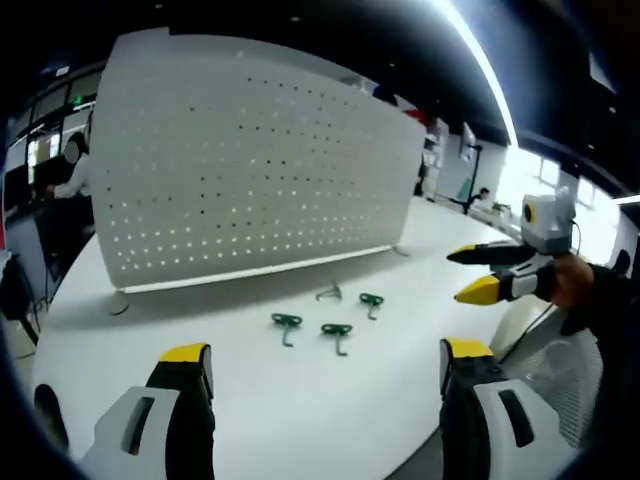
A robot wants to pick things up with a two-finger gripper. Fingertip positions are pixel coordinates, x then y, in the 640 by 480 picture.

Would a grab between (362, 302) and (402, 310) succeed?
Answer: No

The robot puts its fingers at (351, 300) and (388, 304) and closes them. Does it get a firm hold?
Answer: Yes

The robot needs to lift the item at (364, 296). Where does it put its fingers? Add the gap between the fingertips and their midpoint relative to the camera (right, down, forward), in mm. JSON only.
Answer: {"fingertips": [[347, 296], [393, 307]], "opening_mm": 84, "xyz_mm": [83, 101, 358]}

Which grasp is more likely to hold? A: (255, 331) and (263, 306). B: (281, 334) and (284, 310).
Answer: B

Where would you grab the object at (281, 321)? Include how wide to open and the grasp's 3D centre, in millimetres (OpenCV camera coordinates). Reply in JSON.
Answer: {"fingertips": [[281, 335], [286, 309]], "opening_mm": 53, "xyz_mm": [-56, 110, 286]}

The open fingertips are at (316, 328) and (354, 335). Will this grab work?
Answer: Yes

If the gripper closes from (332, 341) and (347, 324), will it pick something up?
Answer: Yes

